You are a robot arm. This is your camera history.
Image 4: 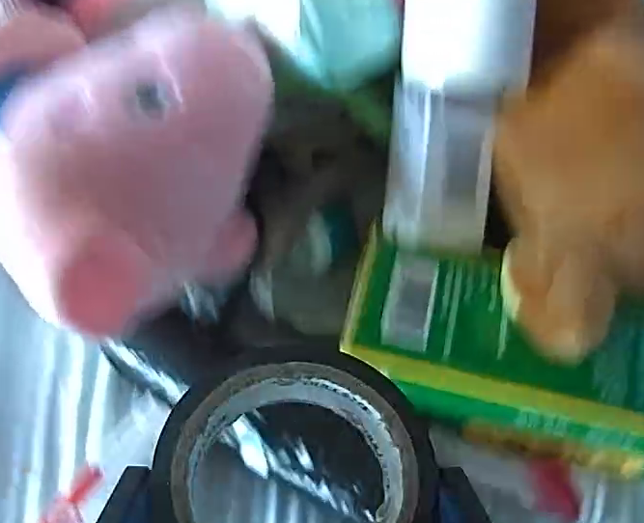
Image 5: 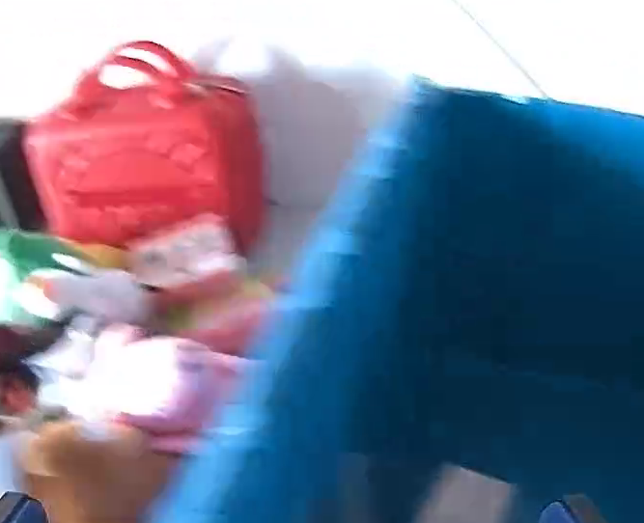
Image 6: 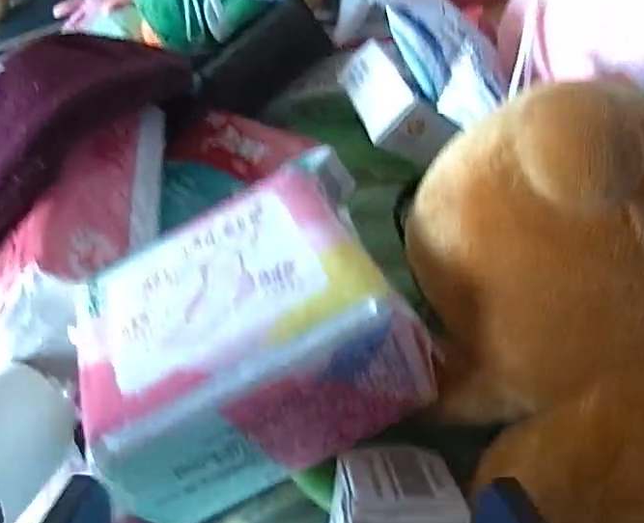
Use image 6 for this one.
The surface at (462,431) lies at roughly 14.6 cm from the camera.
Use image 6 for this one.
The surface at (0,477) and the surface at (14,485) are 0.5 cm apart.
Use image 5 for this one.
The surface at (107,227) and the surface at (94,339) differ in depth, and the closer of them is the surface at (94,339).
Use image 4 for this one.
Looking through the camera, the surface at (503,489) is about 17.8 cm away.
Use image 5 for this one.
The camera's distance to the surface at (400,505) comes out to 46.2 cm.
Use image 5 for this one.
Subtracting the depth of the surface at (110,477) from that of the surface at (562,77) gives 31.5 cm.
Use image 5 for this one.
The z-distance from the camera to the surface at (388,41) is 67.0 cm.
